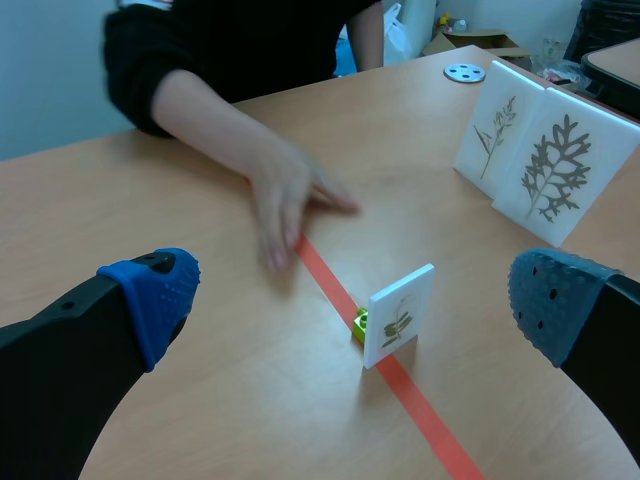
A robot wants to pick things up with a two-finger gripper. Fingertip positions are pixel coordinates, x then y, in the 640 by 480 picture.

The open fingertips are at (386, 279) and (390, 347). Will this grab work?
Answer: Yes

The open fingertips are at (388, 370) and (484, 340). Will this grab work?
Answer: No

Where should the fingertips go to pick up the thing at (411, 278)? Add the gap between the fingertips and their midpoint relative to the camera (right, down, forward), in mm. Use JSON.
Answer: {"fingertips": [[355, 332], [440, 283]], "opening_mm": 85, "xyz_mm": [60, 46, 307]}

